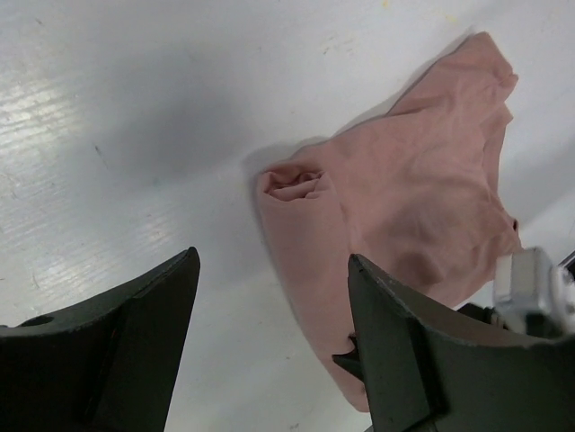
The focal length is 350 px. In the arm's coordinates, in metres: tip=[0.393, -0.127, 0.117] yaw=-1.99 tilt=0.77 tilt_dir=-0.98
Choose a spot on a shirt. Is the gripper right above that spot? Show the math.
Shirt: pixel (413, 198)
Spot straight below the gripper: (209, 209)
Error right in the picture ~ 0.180 m
Error up in the picture ~ -0.005 m, after correcting for the viewing angle (in raw pixels, the point is above the landing spot)
Picture right, in the arm's axes = (cos(yaw), sin(yaw)) = (cos(-1.99), sin(-1.99)) = (-0.407, -0.913)
Picture up, in the arm's axes = (-sin(yaw), cos(yaw)) = (0.913, -0.407)
Move = error right * picture right + error up * picture up = 0.180 * (-0.407, -0.913) + (-0.005) * (0.913, -0.407) = (-0.078, -0.162) m
Goal = tip + move = (0.393, -0.127) + (-0.078, -0.162) = (0.315, -0.289) m
Distance to move = sqrt((-0.078)**2 + (-0.162)**2) = 0.180 m
Lined up (within 0.02 m)? 0.180 >= 0.02, so no
